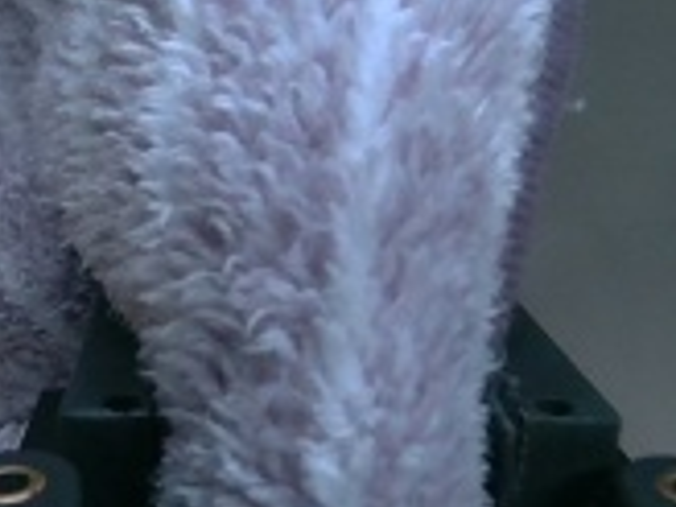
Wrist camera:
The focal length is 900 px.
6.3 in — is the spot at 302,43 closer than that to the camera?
yep
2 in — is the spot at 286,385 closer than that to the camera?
nope
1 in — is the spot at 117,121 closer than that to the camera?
nope
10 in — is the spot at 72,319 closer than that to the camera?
yep
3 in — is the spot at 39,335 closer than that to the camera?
nope
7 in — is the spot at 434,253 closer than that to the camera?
yep
